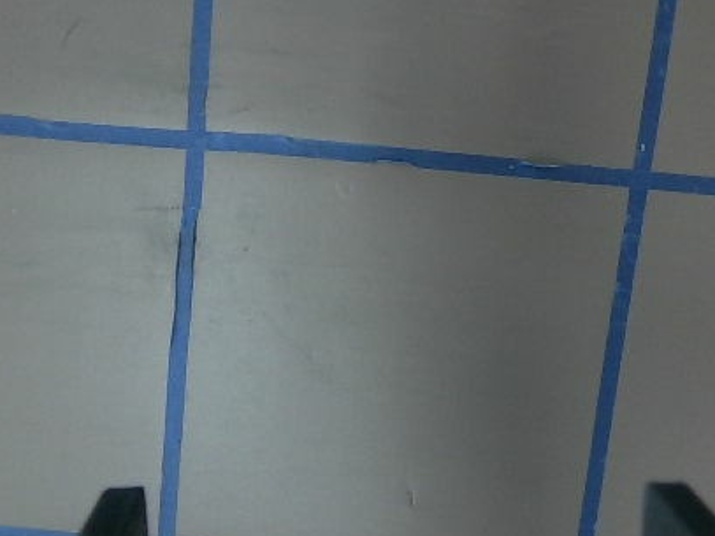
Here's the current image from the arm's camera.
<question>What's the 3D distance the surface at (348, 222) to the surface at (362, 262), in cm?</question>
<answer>~2.4 cm</answer>
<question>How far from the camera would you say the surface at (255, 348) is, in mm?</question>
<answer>~457 mm</answer>
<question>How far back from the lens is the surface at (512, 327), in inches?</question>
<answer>~18.1 in</answer>
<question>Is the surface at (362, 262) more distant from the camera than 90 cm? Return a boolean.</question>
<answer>False</answer>
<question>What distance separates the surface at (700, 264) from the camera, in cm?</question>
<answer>~45.3 cm</answer>
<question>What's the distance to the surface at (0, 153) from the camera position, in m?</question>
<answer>~0.430 m</answer>
